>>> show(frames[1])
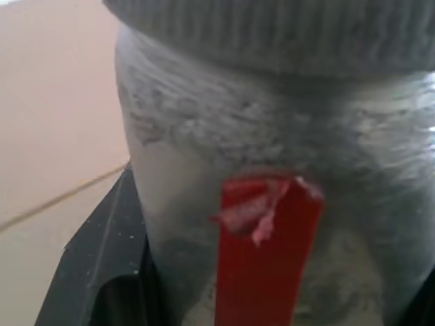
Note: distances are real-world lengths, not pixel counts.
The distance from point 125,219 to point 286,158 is 2.9 centimetres.
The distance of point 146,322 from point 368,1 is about 5.3 centimetres.
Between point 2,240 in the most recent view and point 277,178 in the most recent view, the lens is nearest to point 277,178 in the most recent view.
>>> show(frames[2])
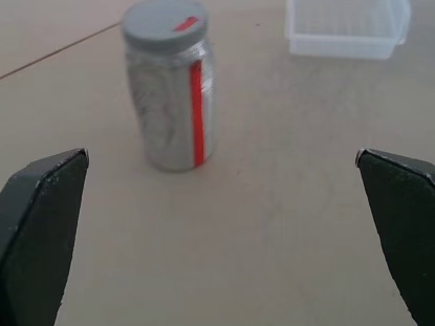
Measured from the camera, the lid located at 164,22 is 22.7 centimetres away.
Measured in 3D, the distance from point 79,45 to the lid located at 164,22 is 19.3 centimetres.
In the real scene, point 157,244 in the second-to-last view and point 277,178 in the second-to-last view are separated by 2.0 centimetres, point to point.
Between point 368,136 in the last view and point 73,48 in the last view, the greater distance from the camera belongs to point 73,48 in the last view.
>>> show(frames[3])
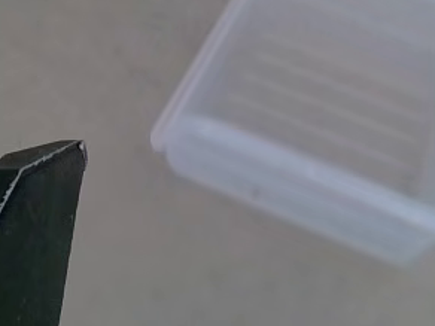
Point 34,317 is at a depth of 7.9 centimetres.
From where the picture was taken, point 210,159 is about 22.2 centimetres away.
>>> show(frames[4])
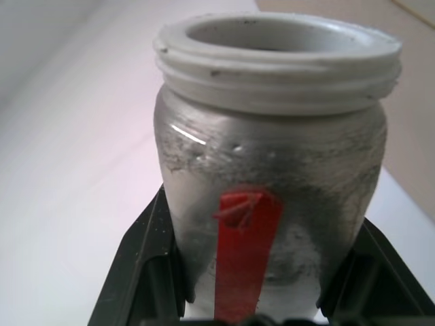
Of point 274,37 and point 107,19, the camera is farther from point 107,19.
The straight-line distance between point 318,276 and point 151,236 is 4.0 centimetres.
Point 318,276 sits 6.1 centimetres from the camera.
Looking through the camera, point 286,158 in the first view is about 5.7 centimetres away.
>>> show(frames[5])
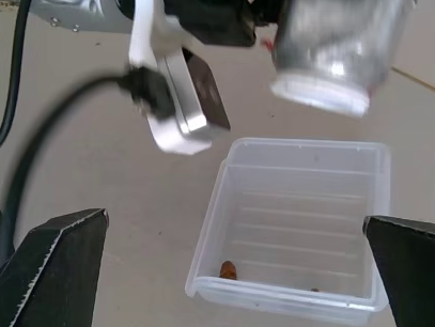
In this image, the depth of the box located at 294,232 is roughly 27.0 centimetres.
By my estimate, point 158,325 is 24.6 centimetres from the camera.
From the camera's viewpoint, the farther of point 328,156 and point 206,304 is point 328,156.
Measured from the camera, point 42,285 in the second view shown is 7.1 centimetres away.
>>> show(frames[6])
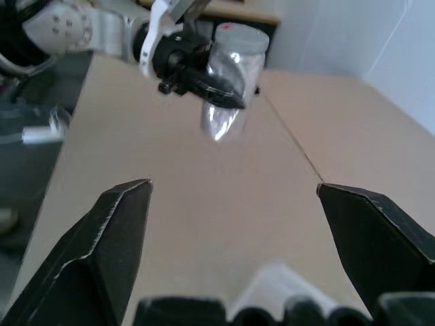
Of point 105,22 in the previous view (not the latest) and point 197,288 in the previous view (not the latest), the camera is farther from point 197,288 in the previous view (not the latest).
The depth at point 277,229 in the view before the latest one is 27.3 centimetres.
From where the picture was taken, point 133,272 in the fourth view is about 5.6 centimetres away.
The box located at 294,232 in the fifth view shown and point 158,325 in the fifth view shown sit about 10.2 centimetres from each other.
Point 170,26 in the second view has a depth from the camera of 22.4 centimetres.
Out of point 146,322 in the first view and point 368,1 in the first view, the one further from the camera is point 146,322 in the first view.
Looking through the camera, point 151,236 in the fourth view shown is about 6.4 centimetres away.
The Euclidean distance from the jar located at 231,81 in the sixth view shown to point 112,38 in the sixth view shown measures 13.2 centimetres.
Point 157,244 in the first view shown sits 6.3 centimetres from the camera.
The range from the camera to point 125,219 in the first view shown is 7.0 centimetres.
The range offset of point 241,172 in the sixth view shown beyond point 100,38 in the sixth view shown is 14.1 centimetres.
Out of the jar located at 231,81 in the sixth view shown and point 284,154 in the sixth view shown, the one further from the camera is point 284,154 in the sixth view shown.
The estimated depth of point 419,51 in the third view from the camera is 26.8 centimetres.
